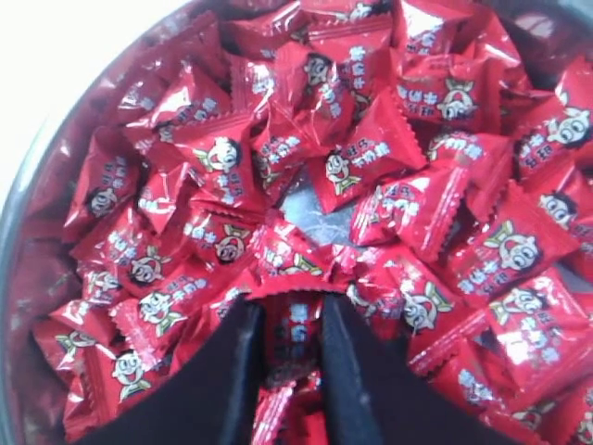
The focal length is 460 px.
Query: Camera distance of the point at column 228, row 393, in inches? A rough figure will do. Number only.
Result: 3
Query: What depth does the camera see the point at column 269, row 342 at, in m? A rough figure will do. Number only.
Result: 0.10
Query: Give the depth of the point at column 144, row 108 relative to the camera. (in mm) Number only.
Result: 174
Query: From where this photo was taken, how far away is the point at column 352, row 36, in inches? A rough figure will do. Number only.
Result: 6
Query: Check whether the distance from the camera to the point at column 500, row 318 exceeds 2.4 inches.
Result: yes
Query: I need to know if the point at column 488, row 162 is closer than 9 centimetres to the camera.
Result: no
